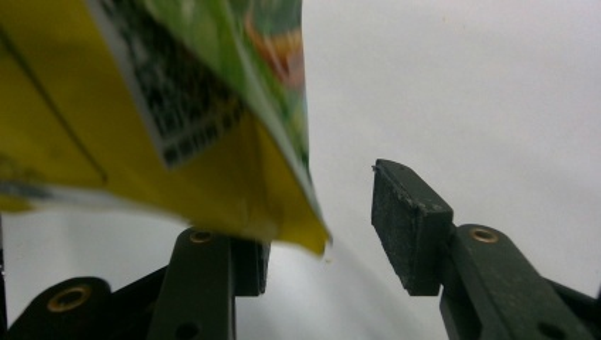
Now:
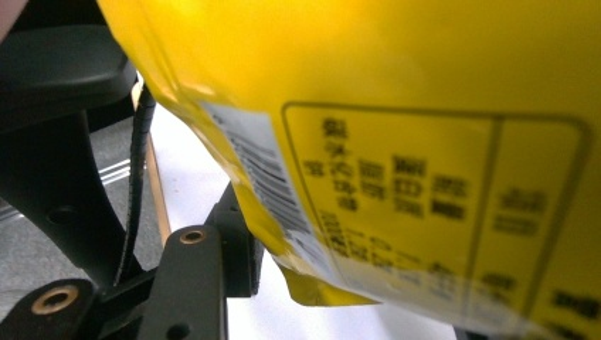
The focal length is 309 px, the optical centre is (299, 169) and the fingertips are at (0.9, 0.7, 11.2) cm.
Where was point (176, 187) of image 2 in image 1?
[18, 254]
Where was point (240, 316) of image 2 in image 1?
out of view
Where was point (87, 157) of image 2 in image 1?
out of view
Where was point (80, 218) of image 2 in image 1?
out of view
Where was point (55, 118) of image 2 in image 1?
out of view
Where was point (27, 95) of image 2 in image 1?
out of view
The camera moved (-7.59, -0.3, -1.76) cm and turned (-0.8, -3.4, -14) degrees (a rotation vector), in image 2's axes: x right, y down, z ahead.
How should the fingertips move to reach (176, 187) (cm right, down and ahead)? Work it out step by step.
Same point in image 1: (18, 254)
Lens distortion: small
Corrected for the turn = (18, 254) rotated by (0.8, 3.4, 14) degrees = (39, 181)
Disparity in x = 39 - 176 = -137 px
Pixels from centre = 39 - 299 = -260 px
Depth = (focal length * move right - pixels from centre * move ahead) / disparity = (309 * (-7.59) - (-260) * (-1.76)) / (-137) = (-2345.31 - 457.6) / (-137) = -2802.91 / (-137) = 20.5 cm
Right of the camera = (x - centre x) * depth / focal length = (176 - 299) * 20.5 / 309 = -8.2 cm
Down from the camera = (y - centre y) * depth / focal length = (187 - 169) * 20.5 / 309 = 1.2 cm
From the fingertips = (right, down, depth) - fingertips = (-8.2, 1.2, 20.5) - (0.9, 0.7, 11.2) = (-9.1, 0.5, 9.3) cm
Between the fingers? no
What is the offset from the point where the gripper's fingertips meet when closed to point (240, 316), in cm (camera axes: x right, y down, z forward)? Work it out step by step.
Same point in image 1: out of view, so can't triangulate
Depth ~ 15.7 cm
Right of the camera = (x - centre x) * depth / focal length = (240 - 299) * 15.7 / 309 = -3.0 cm
Down from the camera = (y - centre y) * depth / focal length = (316 - 169) * 15.7 / 309 = 7.5 cm
From the fingertips = (right, down, depth) - fingertips = (-3.0, 7.5, 15.7) - (0.9, 0.7, 11.2) = (-3.9, 6.8, 4.5) cm
Between the fingers? no
